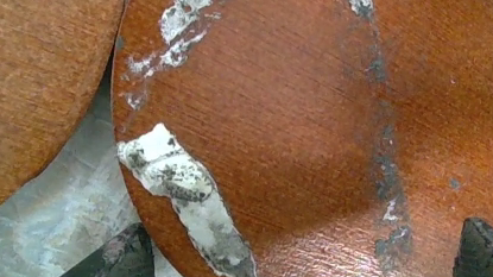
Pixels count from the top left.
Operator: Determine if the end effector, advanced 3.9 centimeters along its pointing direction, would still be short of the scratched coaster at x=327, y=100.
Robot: no
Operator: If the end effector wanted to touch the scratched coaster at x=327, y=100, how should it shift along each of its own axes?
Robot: right: 0.5 centimeters, up: 2.5 centimeters and forward: 1.7 centimeters
